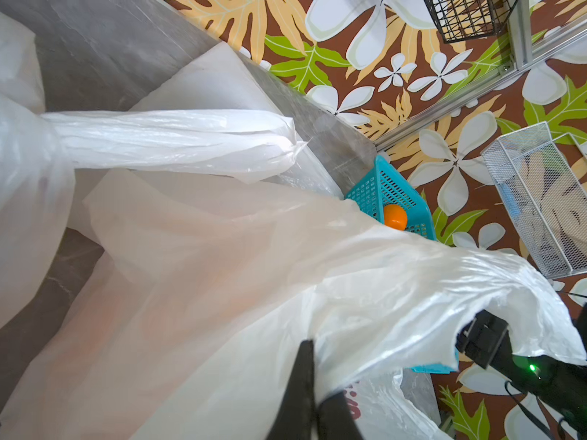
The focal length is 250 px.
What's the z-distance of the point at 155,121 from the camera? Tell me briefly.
In this image, the depth of the point at 155,121 is roughly 143 mm.
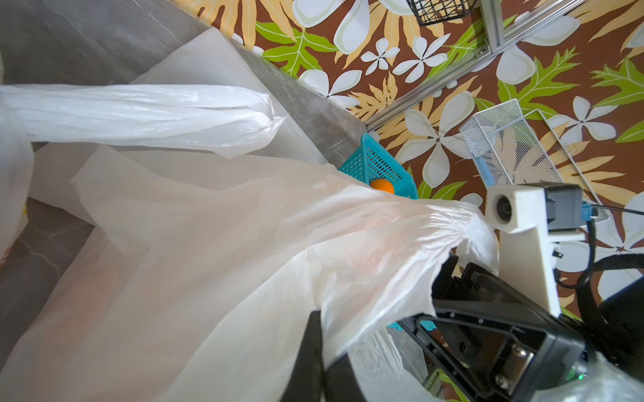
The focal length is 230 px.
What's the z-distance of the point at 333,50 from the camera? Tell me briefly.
In this image, the depth of the point at 333,50 is roughly 526 mm.
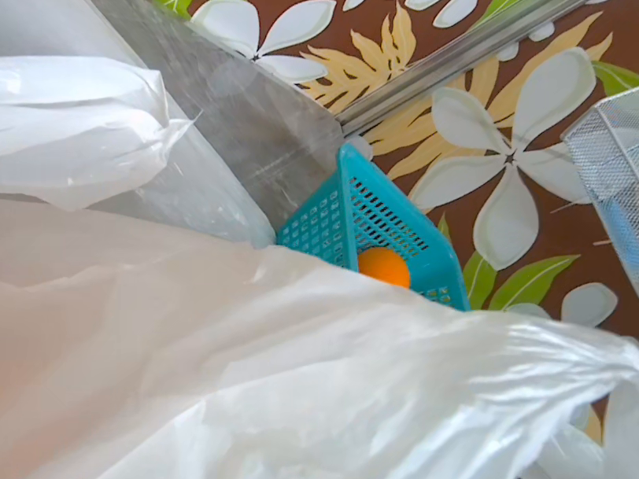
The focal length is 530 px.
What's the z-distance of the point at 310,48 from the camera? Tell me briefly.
In this image, the depth of the point at 310,48 is roughly 712 mm.
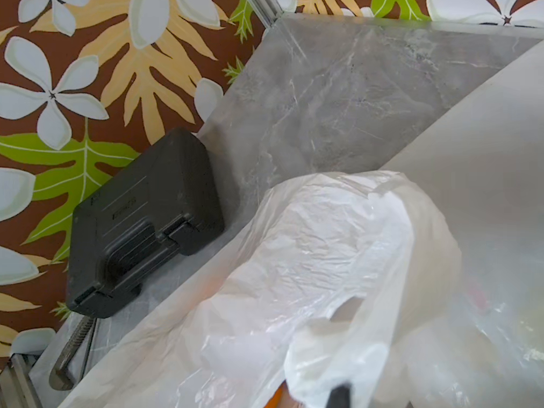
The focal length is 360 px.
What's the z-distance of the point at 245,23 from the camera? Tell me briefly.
In this image, the depth of the point at 245,23 is roughly 755 mm.
